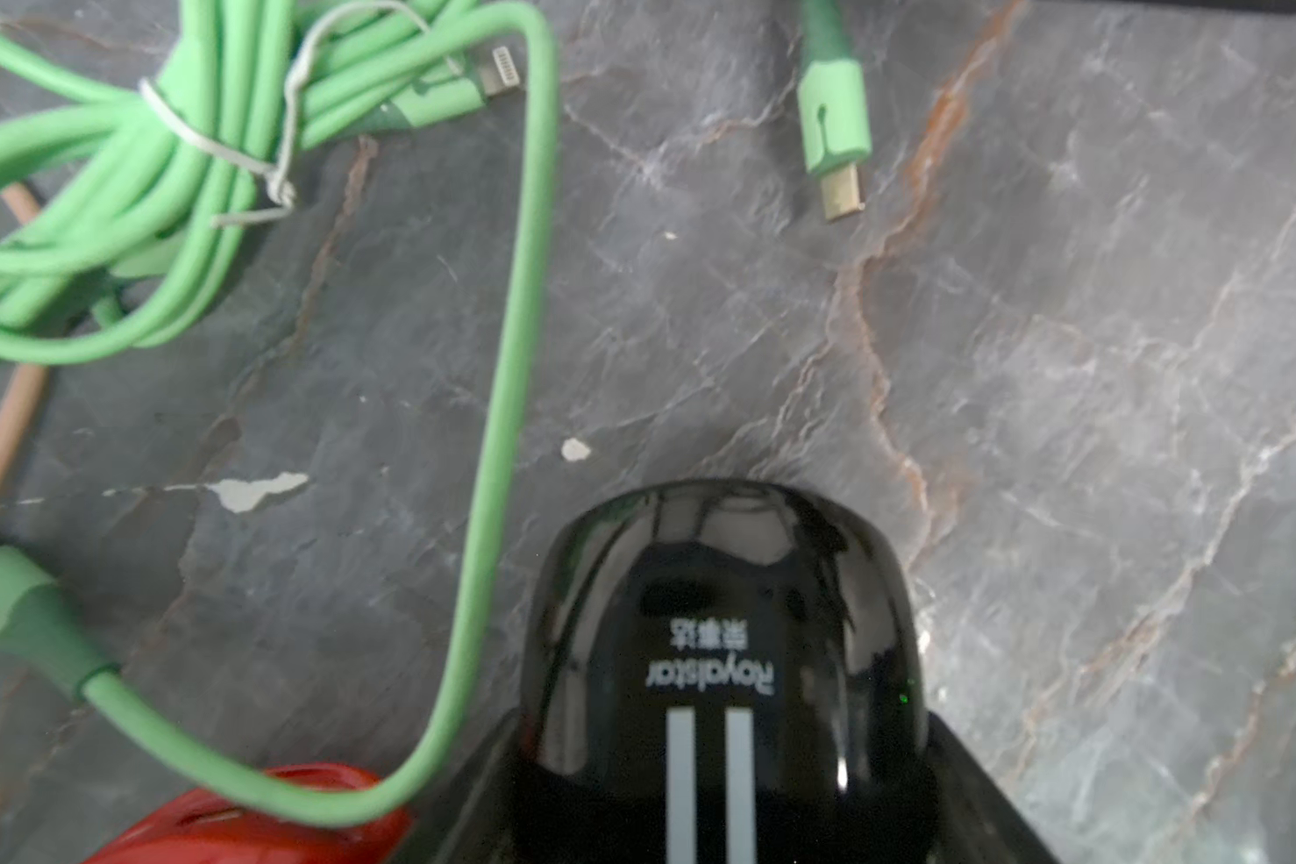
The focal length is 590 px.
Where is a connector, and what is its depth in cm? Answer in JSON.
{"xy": [834, 130], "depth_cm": 9.1}
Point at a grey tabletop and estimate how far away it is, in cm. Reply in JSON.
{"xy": [1164, 410], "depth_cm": 11.0}
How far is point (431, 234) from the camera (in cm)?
10.7
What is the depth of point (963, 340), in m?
0.11
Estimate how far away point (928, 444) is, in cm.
10.8
